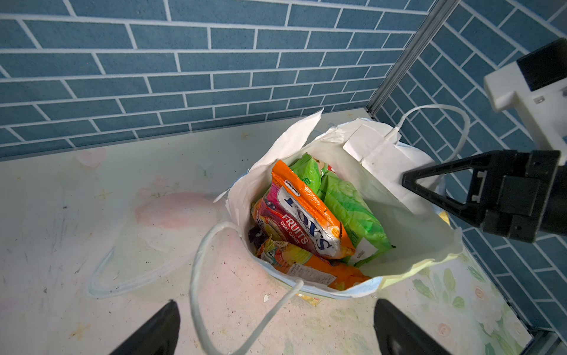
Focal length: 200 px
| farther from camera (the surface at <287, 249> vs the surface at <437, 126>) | the surface at <437, 126> |
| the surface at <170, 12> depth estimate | 318 mm |
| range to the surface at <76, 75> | 338 mm |
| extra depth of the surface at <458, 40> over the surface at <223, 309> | 150 mm |
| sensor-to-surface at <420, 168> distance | 239 mm |
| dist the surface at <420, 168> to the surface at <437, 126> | 481 mm |
